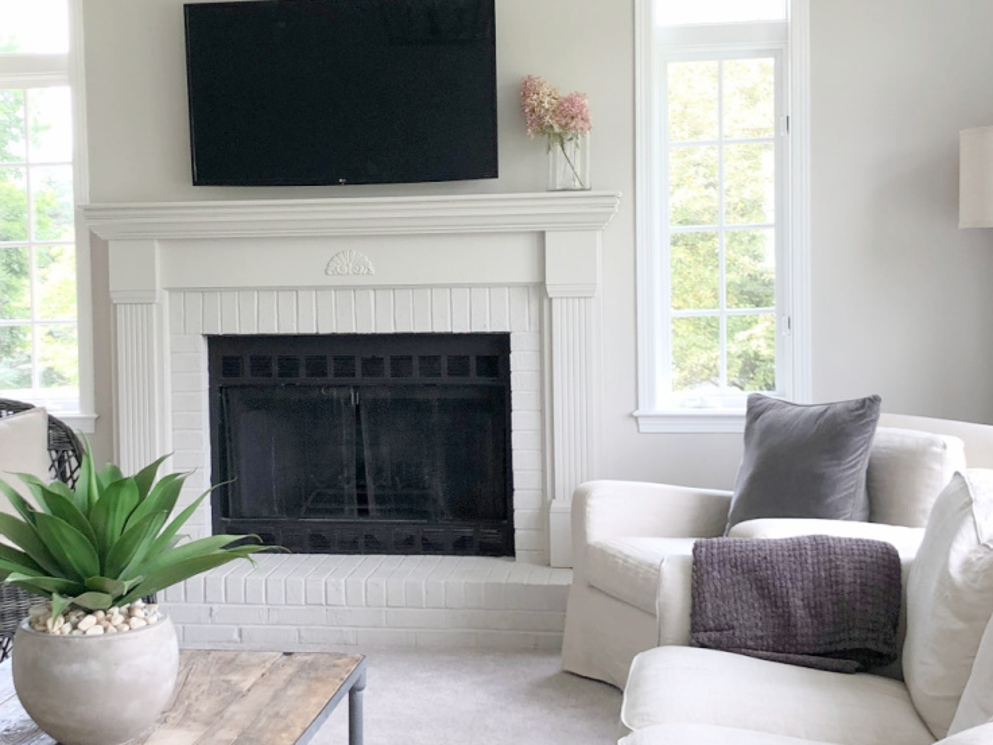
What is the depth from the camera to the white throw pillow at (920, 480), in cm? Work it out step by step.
Opposite edges: (915, 430), (915, 527)
True span across the line of sight ≈ 26.4 cm
Span in pixels = 527 − 430 = 97 px
Focal length ≈ 1510 px
Depth = focal length × true span / span in pixels = 1510 × 26.4 / 97 = 411.0 cm
